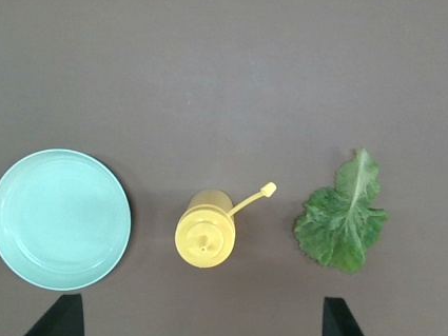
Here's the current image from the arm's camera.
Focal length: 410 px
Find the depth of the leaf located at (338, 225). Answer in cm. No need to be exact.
56 centimetres.

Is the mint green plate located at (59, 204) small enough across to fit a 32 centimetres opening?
Yep.

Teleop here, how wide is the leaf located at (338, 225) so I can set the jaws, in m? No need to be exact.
0.11 metres.

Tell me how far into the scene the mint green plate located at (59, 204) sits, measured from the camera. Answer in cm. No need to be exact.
58 centimetres.

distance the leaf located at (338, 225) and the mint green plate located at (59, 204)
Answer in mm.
395 millimetres.

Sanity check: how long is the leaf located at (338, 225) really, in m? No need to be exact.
0.16 metres.

